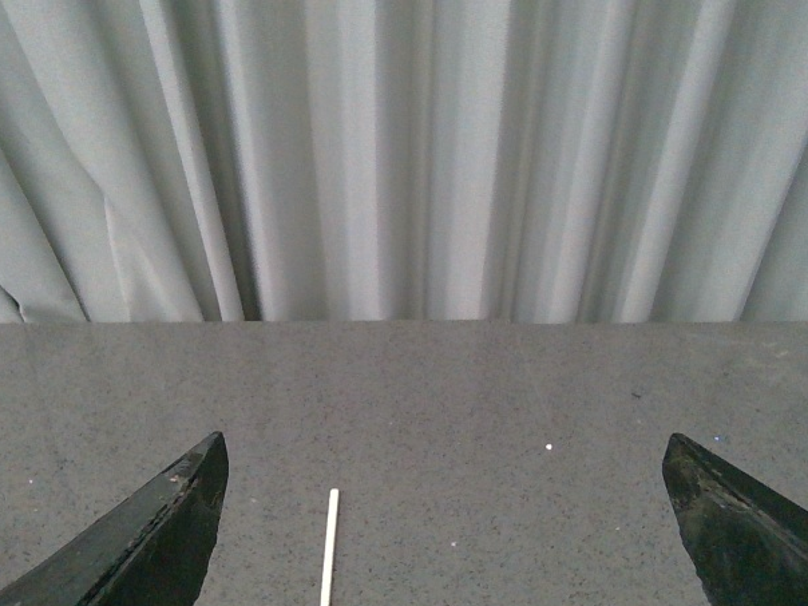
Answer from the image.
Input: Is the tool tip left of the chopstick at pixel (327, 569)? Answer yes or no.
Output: No.
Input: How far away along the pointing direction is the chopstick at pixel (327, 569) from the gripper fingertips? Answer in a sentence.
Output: In the pointing direction, the distance still to close between the jaws and the chopstick at pixel (327, 569) is 17.0 centimetres.
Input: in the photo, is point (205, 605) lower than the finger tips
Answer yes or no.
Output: Yes.
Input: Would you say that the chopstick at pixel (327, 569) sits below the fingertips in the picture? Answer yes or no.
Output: Yes.
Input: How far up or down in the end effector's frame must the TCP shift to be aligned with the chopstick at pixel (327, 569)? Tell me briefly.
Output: It's 27.6 centimetres down in the gripper's frame.
